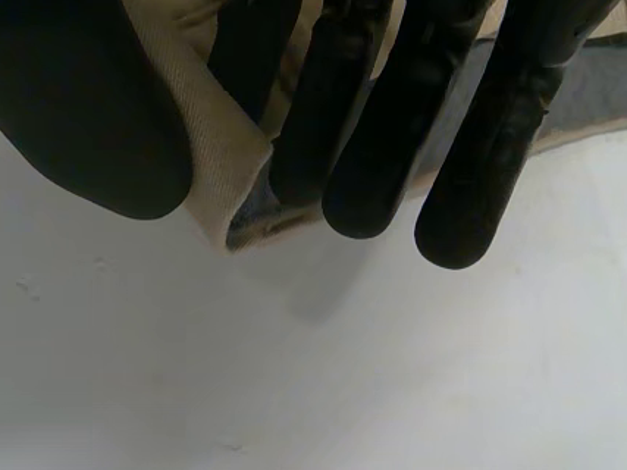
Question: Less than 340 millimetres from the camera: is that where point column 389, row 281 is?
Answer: Yes.

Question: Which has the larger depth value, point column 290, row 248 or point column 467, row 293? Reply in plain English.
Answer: Given point column 290, row 248 and point column 467, row 293, the farther one from the lens is point column 467, row 293.

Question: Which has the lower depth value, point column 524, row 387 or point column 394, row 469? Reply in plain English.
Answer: Out of point column 524, row 387 and point column 394, row 469, closest to the camera is point column 394, row 469.

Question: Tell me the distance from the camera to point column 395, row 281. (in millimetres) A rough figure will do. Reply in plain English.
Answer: From where the picture was taken, point column 395, row 281 is about 179 millimetres away.

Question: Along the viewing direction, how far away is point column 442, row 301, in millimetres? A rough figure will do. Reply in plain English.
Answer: The photo places point column 442, row 301 at a depth of 187 millimetres.

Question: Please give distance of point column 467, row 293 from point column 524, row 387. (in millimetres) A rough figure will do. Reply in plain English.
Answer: Taking depth into account, point column 467, row 293 and point column 524, row 387 are 39 millimetres apart.

